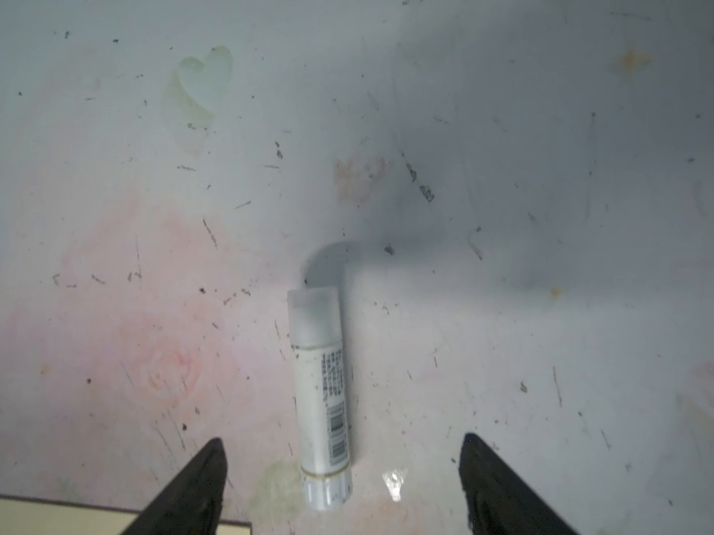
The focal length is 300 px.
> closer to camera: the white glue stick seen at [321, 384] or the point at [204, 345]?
Of the white glue stick seen at [321, 384] and the point at [204, 345], the camera is closer to the white glue stick seen at [321, 384].
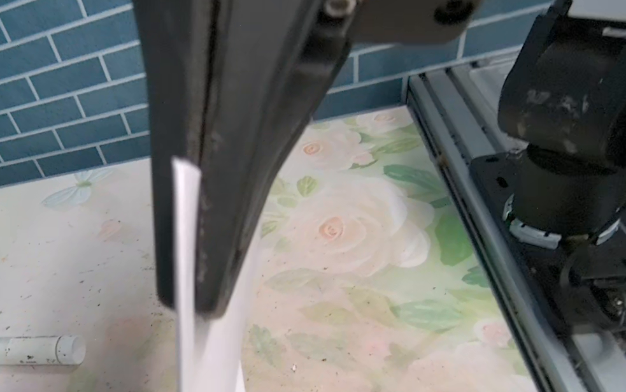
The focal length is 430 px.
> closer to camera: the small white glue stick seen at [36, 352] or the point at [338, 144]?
Of the small white glue stick seen at [36, 352] and the point at [338, 144], the camera is closer to the small white glue stick seen at [36, 352].
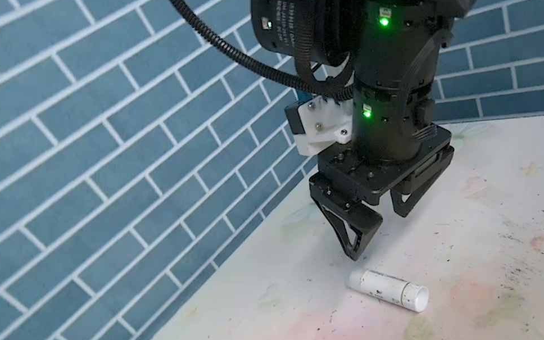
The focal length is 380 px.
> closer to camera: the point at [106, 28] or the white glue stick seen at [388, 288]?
Of the point at [106, 28] and the white glue stick seen at [388, 288], the camera is closer to the white glue stick seen at [388, 288].
